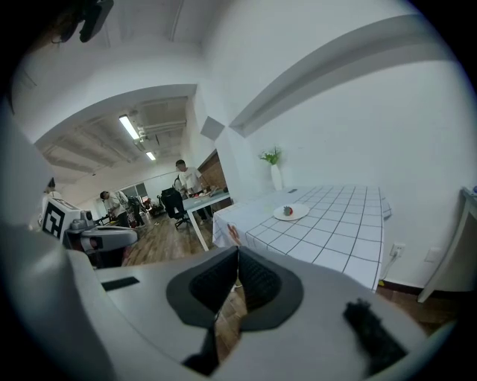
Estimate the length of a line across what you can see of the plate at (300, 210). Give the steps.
True span ~ 14.5 cm
Edges: (273, 212), (308, 212)
Span in pixels = 308 - 273 = 35 px
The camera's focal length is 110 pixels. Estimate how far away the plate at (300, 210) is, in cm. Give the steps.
Depth = focal length * true span / span in pixels = 110 * 14.5 / 35 = 45.6 cm
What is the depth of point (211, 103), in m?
0.976
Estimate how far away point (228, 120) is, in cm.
103.2
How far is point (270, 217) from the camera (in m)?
0.471
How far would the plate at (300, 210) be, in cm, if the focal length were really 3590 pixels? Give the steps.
Depth = focal length * true span / span in pixels = 3590 * 14.5 / 35 = 1487.3 cm
